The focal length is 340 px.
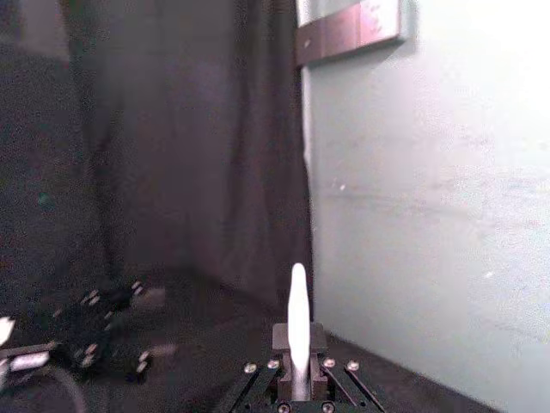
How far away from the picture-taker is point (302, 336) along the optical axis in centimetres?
14.2

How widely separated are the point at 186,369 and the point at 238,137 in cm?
54.5

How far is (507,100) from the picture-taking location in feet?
1.81

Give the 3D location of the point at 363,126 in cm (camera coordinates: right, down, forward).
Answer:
(19.7, -18.1, 75.2)

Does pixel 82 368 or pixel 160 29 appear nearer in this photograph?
pixel 82 368

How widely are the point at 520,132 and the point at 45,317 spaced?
688 mm

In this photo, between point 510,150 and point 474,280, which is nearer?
point 510,150

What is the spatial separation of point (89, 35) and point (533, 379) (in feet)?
3.33

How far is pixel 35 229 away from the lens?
0.64 m

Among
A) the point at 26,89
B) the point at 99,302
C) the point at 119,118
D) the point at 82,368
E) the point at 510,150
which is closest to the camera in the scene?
the point at 82,368

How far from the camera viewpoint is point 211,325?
53.2 centimetres

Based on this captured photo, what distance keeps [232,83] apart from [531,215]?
0.65 meters

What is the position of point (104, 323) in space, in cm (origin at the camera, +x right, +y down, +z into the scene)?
(-15.5, 10.6, 30.6)

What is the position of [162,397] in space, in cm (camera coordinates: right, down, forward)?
(-12.5, 21.2, 37.6)

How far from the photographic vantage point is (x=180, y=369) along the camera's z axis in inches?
16.78

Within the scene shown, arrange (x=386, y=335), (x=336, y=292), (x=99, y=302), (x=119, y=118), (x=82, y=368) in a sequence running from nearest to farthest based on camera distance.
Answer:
(x=82, y=368) < (x=99, y=302) < (x=119, y=118) < (x=386, y=335) < (x=336, y=292)

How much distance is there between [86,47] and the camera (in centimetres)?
64.3

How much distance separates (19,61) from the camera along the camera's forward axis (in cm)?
58.7

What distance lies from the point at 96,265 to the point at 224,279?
0.30 meters

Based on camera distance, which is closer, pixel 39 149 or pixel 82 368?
pixel 82 368

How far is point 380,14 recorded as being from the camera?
0.65 metres

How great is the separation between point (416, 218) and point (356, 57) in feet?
1.23

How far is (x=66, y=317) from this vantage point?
303mm
